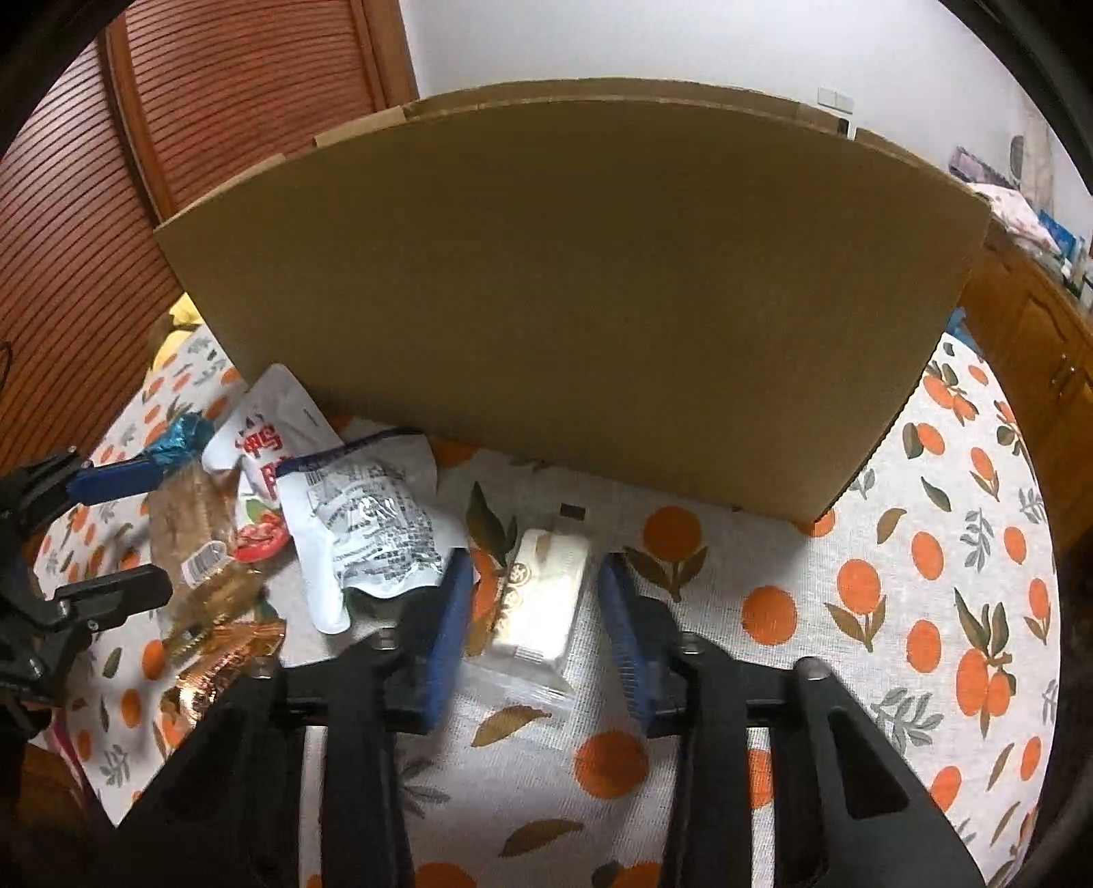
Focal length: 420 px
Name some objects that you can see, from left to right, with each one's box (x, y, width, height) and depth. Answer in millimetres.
1. blue foil wrapper: [145, 413, 70, 64]; 172 mm
2. brown cardboard box: [158, 81, 831, 440]; 78 mm
3. white wrapped snack: [202, 364, 140, 198]; 168 mm
4. white wrapped snack: [277, 430, 189, 204]; 130 mm
5. white wrapped snack: [486, 529, 105, 148]; 116 mm

